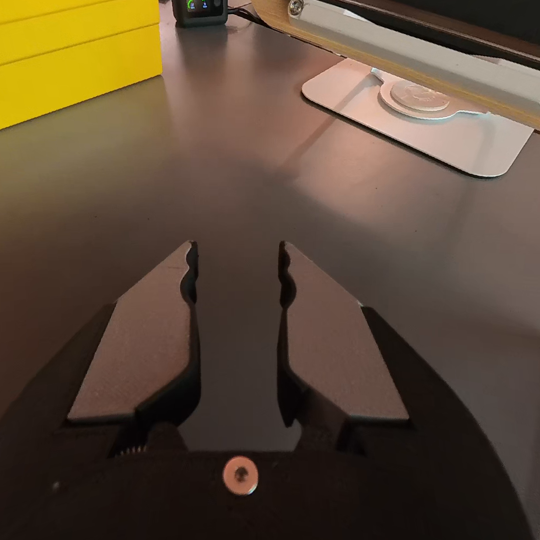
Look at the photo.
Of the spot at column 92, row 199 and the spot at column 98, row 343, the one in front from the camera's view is the spot at column 98, row 343.
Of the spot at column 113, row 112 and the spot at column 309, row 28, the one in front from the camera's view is the spot at column 309, row 28.
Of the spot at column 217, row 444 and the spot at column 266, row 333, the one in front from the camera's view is the spot at column 217, row 444.
